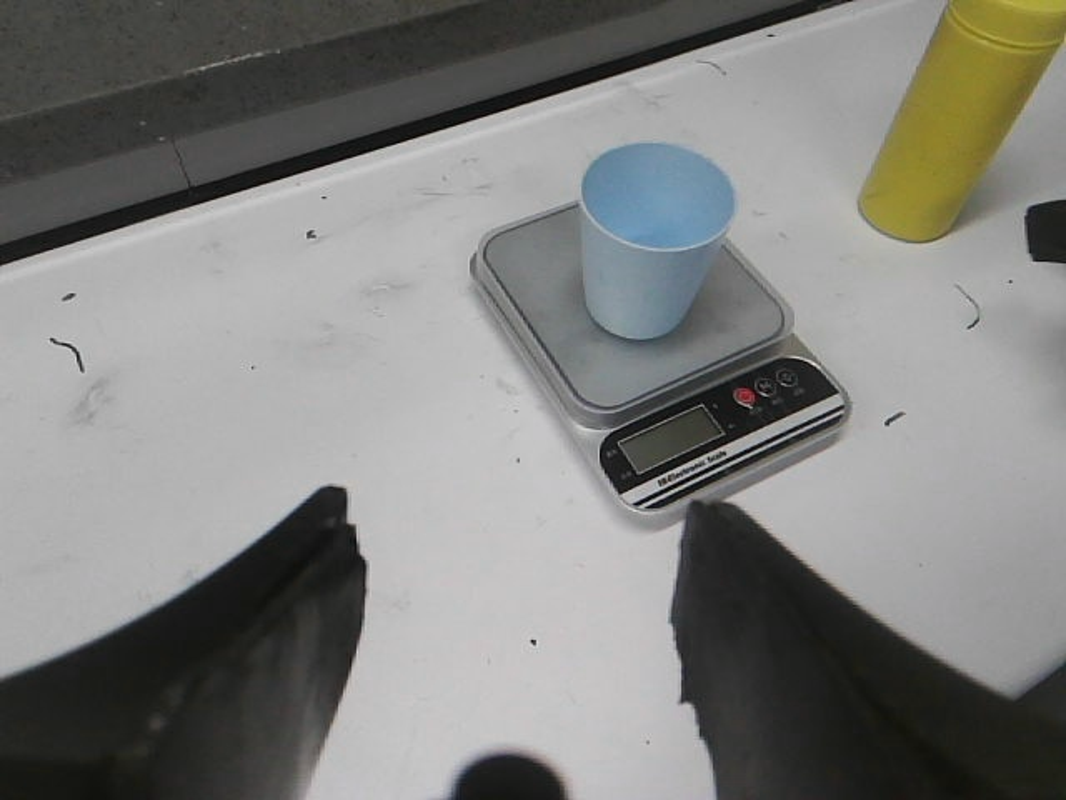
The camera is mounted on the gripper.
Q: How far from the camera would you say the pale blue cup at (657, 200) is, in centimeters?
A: 43.1
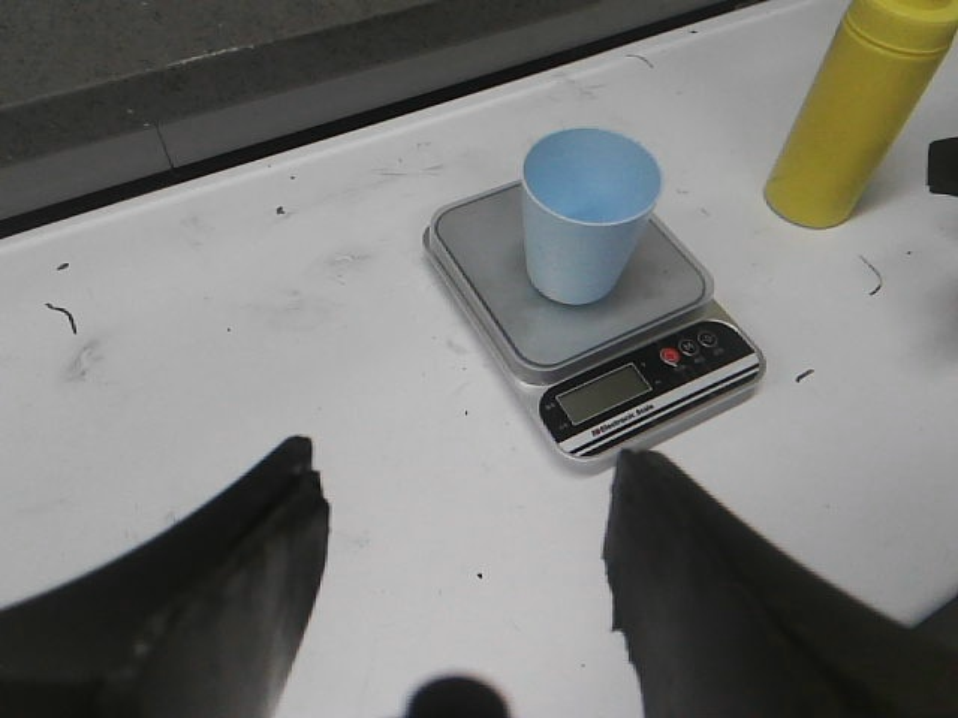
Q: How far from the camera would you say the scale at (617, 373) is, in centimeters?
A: 43.3
